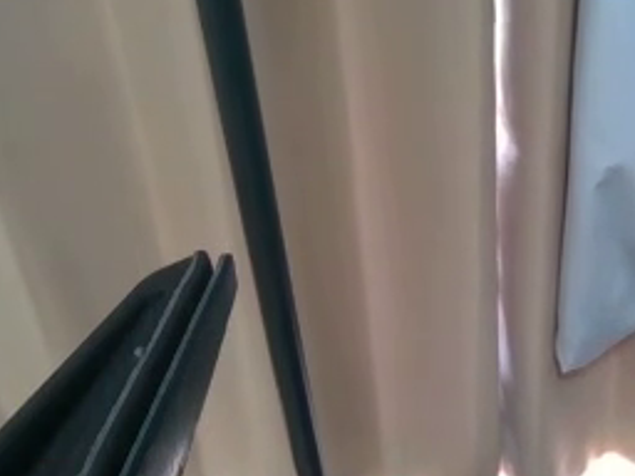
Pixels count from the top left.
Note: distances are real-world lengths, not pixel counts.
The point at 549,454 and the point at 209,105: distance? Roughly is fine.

The distance from the point at 549,454 to the point at 209,105 is 49 centimetres.

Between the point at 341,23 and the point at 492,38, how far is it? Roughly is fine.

The point at 492,38 and the point at 341,23 are 12 centimetres apart.

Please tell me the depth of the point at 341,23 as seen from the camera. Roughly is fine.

The camera sees the point at 341,23 at a depth of 63 centimetres.

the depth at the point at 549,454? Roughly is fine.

The scene depth at the point at 549,454 is 81 centimetres.

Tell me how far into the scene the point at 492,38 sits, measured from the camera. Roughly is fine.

From where the picture was taken, the point at 492,38 is about 57 centimetres away.

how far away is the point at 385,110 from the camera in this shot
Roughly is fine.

From where the picture was taken, the point at 385,110 is about 65 centimetres away.

